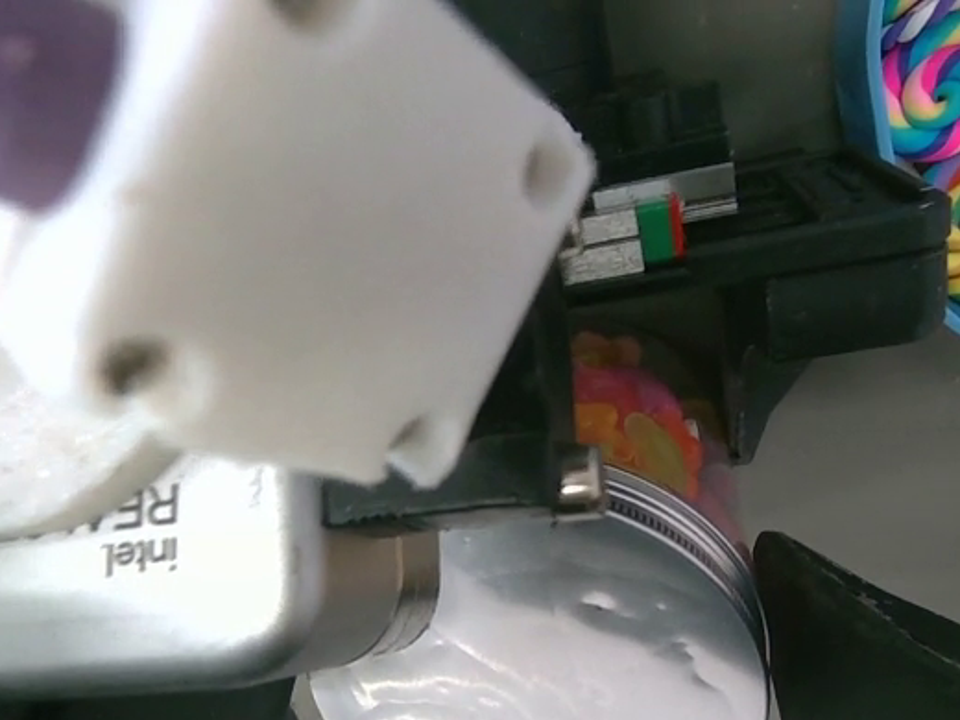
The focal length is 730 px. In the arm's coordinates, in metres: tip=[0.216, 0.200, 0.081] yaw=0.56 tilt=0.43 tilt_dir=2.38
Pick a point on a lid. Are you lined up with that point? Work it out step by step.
Lid: pixel (576, 709)
Spot straight below the gripper: (562, 409)
Gap right in the image ≈ 0.013 m
Gap up in the image ≈ -0.014 m
Image right, in the arm's axes = (cos(yaw), sin(yaw)) = (cos(0.56), sin(0.56)) = (0.847, 0.531)
Image up, in the arm's axes = (-sin(yaw), cos(yaw)) = (-0.531, 0.847)
Move = gap right · image right + gap up · image up = 0.013 · (0.847, 0.531) + (-0.014) · (-0.531, 0.847) = (0.018, -0.005) m
Target = tip + move = (0.216, 0.200) + (0.018, -0.005) = (0.234, 0.195) m
Distance to move = √(0.018² + (-0.005)²) = 0.019 m
Lined up (within 0.02 m)? 0.019 < 0.02, so yes
